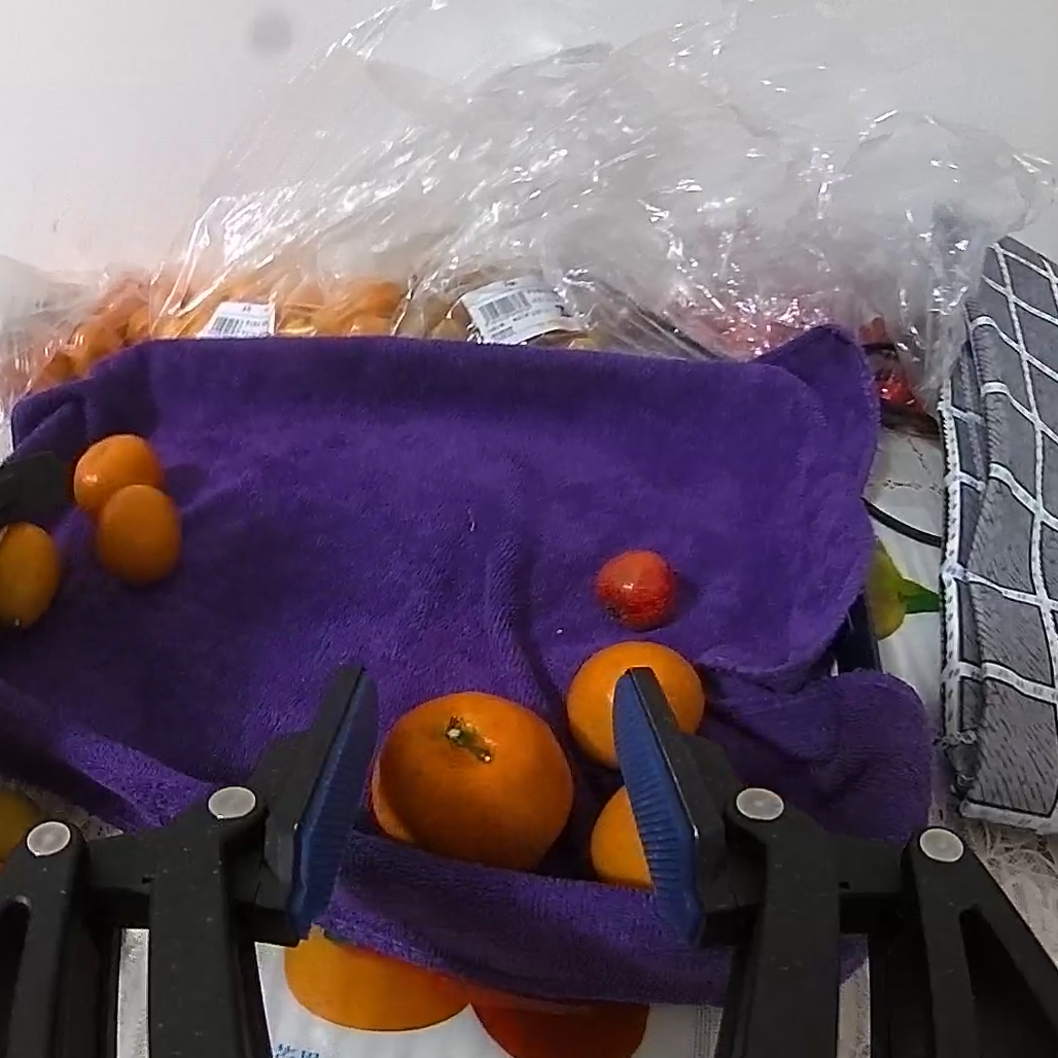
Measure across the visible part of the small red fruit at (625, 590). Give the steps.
Physical size ≈ 2.3 cm
Endpoints: (596, 590), (675, 590)
Size in pixels = 675 - 596 = 79 px
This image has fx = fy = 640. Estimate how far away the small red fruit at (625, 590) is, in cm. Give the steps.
Distance from the camera = focal length · physical size / size in pixels = 640 · 2.3 / 79 = 18.6 cm
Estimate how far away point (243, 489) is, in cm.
24.4
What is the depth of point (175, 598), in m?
0.199
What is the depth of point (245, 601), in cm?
19.8
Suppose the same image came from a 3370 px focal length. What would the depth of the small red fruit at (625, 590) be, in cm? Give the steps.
Distance from the camera = focal length · physical size / size in pixels = 3370 · 2.3 / 79 = 98.1 cm
